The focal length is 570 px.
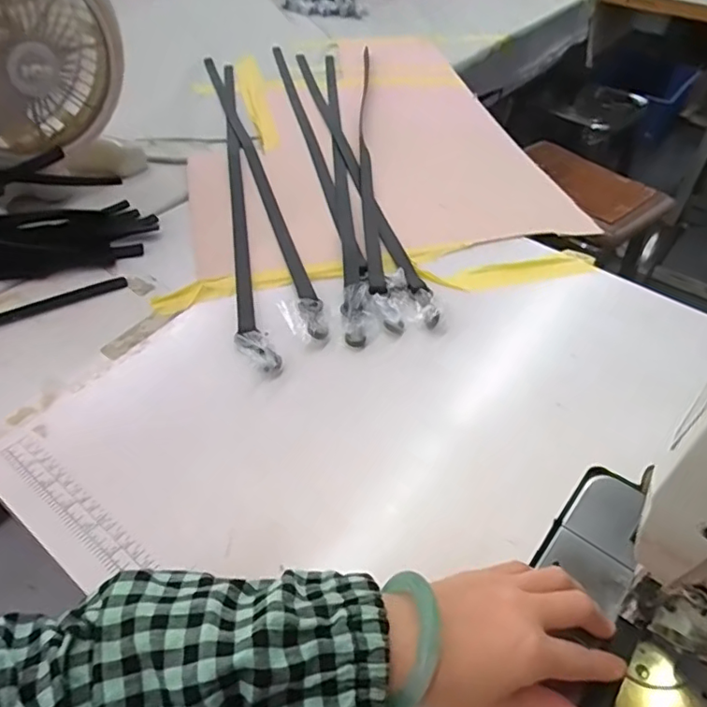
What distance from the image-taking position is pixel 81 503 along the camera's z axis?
399mm

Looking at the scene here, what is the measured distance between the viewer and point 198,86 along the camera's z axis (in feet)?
2.935

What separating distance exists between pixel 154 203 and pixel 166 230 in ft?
0.157

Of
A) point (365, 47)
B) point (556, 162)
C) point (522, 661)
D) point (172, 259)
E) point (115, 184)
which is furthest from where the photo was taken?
point (556, 162)

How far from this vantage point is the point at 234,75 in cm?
94.2

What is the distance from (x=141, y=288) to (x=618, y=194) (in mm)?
971

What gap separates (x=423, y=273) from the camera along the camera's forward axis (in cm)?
57.1

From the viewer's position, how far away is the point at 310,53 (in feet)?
3.219

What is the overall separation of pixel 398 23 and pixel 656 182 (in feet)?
4.849

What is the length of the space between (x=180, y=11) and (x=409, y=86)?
48.9cm

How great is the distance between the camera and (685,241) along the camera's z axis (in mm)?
1884

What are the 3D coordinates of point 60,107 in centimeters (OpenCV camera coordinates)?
(-33.8, -28.4, 66.0)

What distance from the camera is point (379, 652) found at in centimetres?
28.4

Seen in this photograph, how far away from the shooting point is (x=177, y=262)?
58.5 centimetres

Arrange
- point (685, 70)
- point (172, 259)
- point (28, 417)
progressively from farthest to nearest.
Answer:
point (685, 70), point (172, 259), point (28, 417)

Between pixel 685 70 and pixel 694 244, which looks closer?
pixel 694 244

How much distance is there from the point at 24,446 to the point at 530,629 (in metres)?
0.367

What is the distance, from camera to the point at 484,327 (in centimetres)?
52.5

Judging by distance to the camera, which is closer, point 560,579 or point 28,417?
point 560,579

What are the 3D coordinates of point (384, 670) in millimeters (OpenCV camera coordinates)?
(15, 156, 283)

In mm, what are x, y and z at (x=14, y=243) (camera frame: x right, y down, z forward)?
(-344, -112, 581)

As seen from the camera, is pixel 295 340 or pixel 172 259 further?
pixel 172 259

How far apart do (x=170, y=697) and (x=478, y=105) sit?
84.1 centimetres
